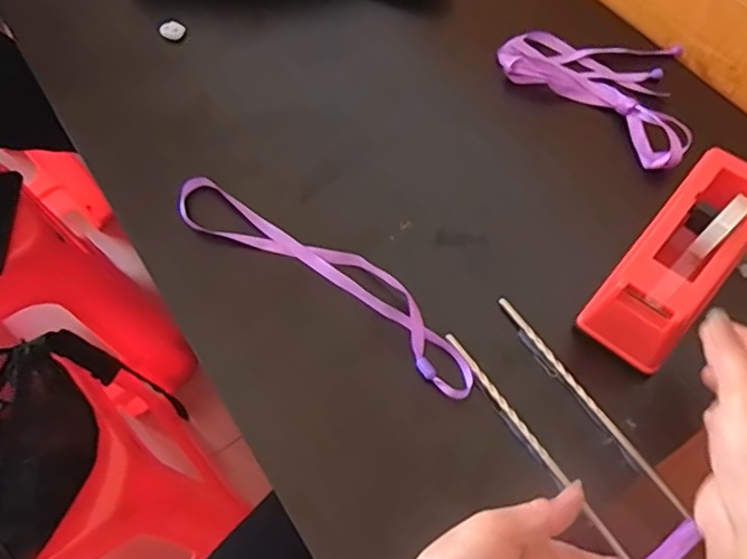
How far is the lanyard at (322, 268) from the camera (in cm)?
46.7
